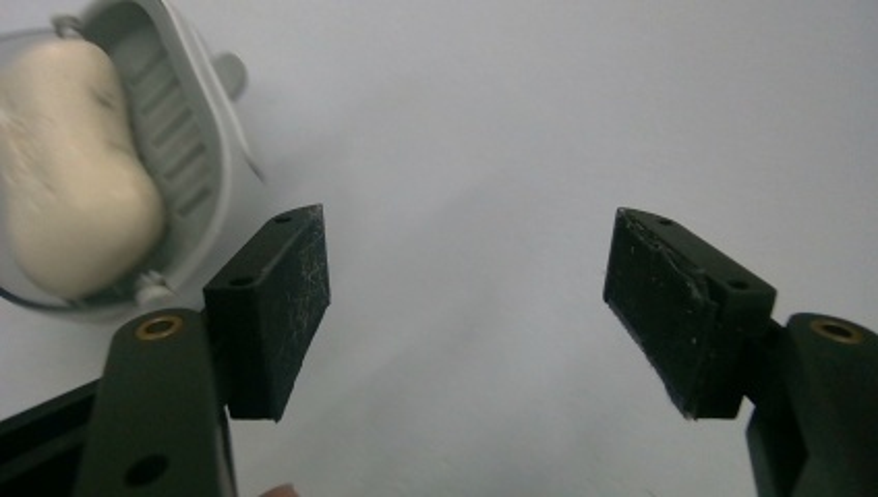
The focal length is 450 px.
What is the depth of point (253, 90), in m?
0.222
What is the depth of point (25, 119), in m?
0.137
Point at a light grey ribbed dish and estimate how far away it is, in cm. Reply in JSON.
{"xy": [210, 156], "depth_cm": 15.8}
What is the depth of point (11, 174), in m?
0.133
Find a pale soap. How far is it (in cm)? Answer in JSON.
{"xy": [73, 170], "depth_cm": 13.3}
